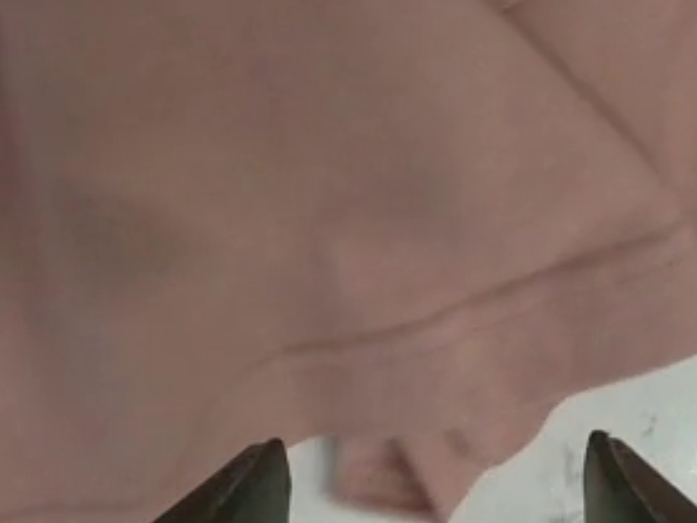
point <69, 101> camera depth	0.20 m
camera depth of point <13, 426>	0.22 m
line length point <69, 101> to point <534, 116>	0.09 m
distance camera to point <474, 260>	0.22 m
